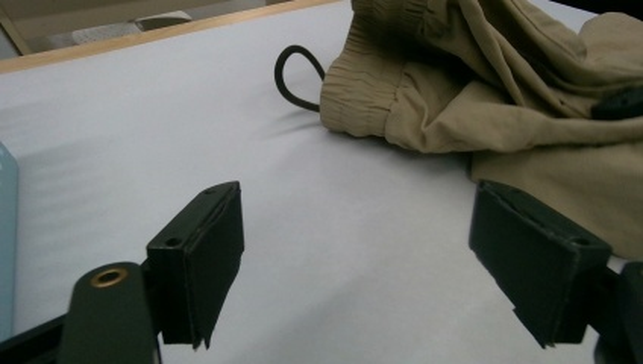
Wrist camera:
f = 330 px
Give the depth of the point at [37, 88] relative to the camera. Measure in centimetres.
28 centimetres
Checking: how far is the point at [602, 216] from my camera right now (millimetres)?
165 millimetres
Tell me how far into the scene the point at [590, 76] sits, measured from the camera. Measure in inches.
7 inches
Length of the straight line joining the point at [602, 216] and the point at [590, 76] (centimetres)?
7 centimetres
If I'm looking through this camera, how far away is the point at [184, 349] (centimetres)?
13 centimetres
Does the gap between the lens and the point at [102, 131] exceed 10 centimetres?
yes
